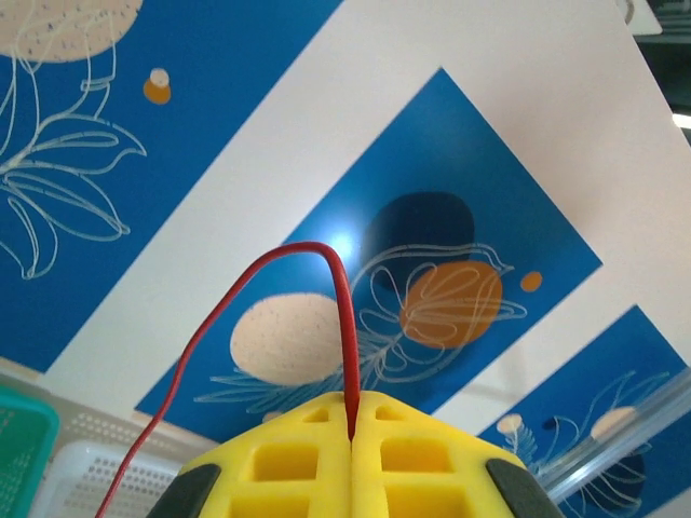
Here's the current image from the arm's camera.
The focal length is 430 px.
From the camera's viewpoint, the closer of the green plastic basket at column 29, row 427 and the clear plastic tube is the green plastic basket.
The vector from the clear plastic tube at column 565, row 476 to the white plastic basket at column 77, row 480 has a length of 89 cm.
